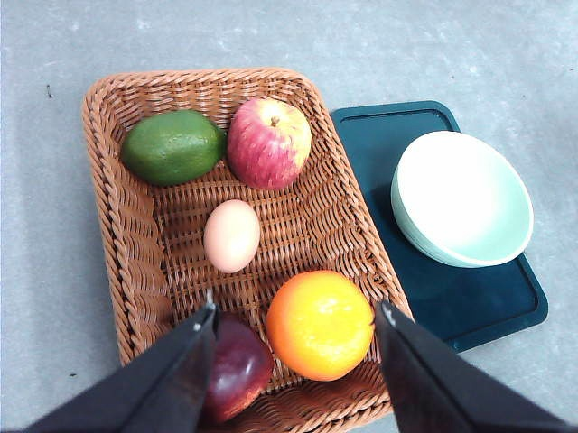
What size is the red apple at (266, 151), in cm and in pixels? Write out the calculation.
Real size ≈ 7.6 cm
Endpoints: (257, 188), (279, 101)
Size in the image = √((279 - 257)² + (188 - 101)²) = 90 px
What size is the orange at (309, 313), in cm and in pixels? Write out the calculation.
Real size ≈ 7.6 cm
Endpoints: (282, 286), (358, 362)
Size in the image = √((358 - 282)² + (362 - 286)²) = 107 px
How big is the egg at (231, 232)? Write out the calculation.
Real size ≈ 5.8 cm
Endpoints: (231, 200), (231, 272)
Size in the image = 272 - 200 = 72 px
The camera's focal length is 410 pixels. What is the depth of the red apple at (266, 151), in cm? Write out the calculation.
Depth = focal length · real size / size in the image = 410 · 7.6 / 90 = 34.6 cm
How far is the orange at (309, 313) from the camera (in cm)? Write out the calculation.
Depth = focal length · real size / size in the image = 410 · 7.6 / 107 = 29.1 cm
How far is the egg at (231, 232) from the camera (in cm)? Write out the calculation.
Depth = focal length · real size / size in the image = 410 · 5.8 / 72 = 33.0 cm
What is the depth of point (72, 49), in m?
0.405
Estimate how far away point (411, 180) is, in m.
0.424
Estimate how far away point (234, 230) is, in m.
0.315
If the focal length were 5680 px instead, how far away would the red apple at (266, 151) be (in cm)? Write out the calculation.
Depth = focal length · real size / size in the image = 5680 · 7.6 / 90 = 479.6 cm
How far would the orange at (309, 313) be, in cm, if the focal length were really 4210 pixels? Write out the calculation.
Depth = focal length · real size / size in the image = 4210 · 7.6 / 107 = 299.0 cm
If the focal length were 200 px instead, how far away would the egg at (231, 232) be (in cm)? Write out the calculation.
Depth = focal length · real size / size in the image = 200 · 5.8 / 72 = 16.1 cm
